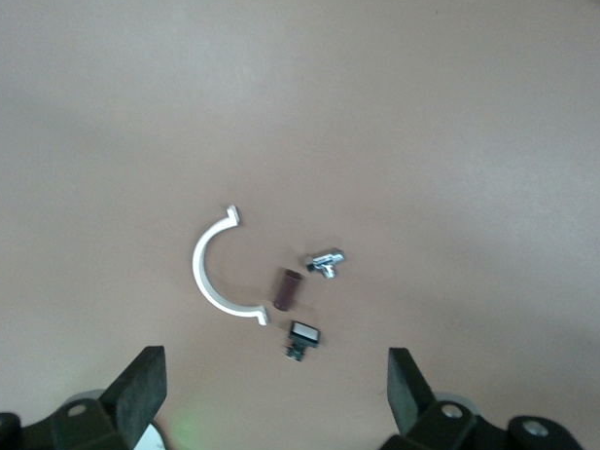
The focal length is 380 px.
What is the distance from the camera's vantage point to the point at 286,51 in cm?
54.2

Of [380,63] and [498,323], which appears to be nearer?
[380,63]

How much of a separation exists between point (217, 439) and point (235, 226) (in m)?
0.41

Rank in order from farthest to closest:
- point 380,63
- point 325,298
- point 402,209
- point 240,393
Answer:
point 240,393 → point 325,298 → point 402,209 → point 380,63

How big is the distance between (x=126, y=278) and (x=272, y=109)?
1.224 ft

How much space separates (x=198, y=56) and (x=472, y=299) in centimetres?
56.6

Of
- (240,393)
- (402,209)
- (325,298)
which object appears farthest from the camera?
(240,393)

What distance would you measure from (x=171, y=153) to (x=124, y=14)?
0.21 metres

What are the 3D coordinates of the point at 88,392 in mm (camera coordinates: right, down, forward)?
(-389, 306, 684)

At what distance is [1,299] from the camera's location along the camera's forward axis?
0.67 m

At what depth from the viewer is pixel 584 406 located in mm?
635

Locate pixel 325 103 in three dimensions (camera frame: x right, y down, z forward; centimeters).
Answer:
(3.7, -17.8, 55.4)

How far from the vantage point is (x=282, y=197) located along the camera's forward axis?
58.9 centimetres

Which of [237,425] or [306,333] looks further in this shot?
[237,425]

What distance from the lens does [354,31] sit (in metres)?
0.53

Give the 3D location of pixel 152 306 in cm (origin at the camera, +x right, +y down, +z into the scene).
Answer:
(-25.5, 14.0, 64.8)

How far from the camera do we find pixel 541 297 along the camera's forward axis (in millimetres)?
597

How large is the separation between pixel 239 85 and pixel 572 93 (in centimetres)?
47.5

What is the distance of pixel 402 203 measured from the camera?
579 millimetres

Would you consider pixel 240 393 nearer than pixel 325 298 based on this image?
No

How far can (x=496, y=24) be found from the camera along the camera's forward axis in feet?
1.69

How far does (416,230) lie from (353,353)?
23.5 cm

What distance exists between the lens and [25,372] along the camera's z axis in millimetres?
697
